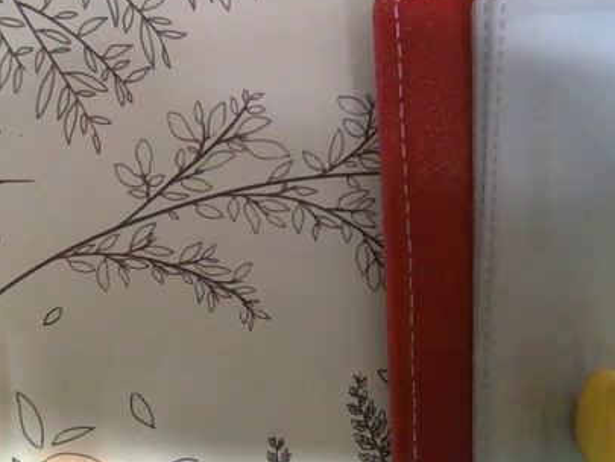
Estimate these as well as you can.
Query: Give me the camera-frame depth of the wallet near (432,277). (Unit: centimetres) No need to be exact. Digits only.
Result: 9
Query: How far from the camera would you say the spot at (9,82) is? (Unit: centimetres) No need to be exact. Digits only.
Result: 9
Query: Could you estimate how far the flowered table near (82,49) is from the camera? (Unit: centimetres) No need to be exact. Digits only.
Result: 9
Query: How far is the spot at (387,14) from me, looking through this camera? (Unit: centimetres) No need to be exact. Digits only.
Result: 8
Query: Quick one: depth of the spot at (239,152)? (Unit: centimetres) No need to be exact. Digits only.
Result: 10
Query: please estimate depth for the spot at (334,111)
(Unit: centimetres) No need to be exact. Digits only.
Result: 10
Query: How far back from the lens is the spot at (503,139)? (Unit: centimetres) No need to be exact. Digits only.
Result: 9
